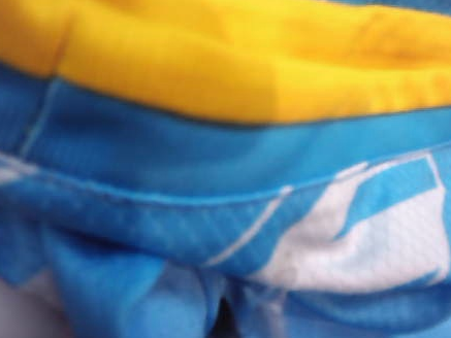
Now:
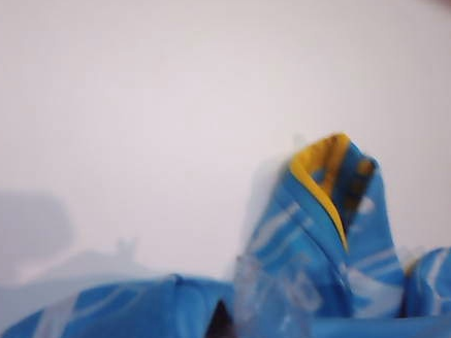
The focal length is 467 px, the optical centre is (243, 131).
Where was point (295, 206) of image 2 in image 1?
out of view
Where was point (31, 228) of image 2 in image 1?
out of view
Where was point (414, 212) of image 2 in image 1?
out of view
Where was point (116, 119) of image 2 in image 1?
out of view
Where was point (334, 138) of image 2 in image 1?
out of view
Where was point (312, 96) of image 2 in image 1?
out of view
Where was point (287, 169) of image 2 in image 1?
out of view
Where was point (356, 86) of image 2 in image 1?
out of view
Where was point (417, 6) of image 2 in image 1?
out of view
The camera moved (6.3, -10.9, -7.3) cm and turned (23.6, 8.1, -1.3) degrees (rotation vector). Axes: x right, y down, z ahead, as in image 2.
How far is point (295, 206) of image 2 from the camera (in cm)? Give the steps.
In image 1: out of view, so can't triangulate
Estimated depth ≈ 29.9 cm
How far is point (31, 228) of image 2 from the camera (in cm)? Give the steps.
In image 1: out of view, so can't triangulate
Estimated depth ≈ 20.8 cm
